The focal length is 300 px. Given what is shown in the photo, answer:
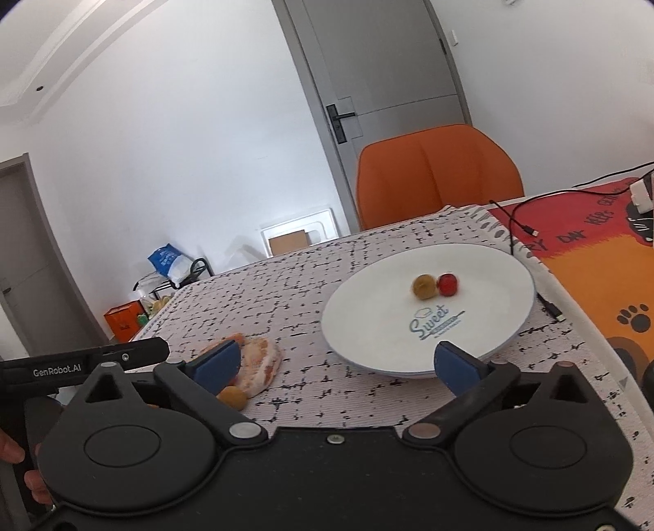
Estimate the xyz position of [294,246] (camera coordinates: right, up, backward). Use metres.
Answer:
(-0.256, 0.143, -1.870)

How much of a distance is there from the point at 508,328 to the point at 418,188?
2.133 feet

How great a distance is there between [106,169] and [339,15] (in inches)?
75.73

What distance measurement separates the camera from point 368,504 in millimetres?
38

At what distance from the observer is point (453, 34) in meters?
1.185

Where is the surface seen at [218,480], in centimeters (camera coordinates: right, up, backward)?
(-2.0, -3.7, -4.1)

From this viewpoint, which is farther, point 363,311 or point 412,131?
point 412,131

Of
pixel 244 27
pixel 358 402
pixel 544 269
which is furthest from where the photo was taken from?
pixel 244 27

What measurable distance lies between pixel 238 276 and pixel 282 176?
4.187 ft

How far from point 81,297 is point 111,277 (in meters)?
0.426

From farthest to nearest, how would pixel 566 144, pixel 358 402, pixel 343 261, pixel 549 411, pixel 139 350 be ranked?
1. pixel 566 144
2. pixel 343 261
3. pixel 358 402
4. pixel 139 350
5. pixel 549 411

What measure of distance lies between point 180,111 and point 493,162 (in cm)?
180.3

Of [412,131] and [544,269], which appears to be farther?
[412,131]

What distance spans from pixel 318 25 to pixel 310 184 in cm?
99.6

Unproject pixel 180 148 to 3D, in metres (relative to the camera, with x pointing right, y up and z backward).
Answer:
(-0.998, 0.784, -1.675)

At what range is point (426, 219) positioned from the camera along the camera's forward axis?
0.555m

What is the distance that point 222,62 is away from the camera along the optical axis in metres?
1.441

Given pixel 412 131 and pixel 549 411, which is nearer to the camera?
pixel 549 411

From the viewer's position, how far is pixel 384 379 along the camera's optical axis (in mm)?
247

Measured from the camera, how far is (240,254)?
1.842 metres

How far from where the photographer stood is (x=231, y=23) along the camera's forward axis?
1.322 m

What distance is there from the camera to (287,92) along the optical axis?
1.525m

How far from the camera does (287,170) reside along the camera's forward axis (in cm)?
172.4
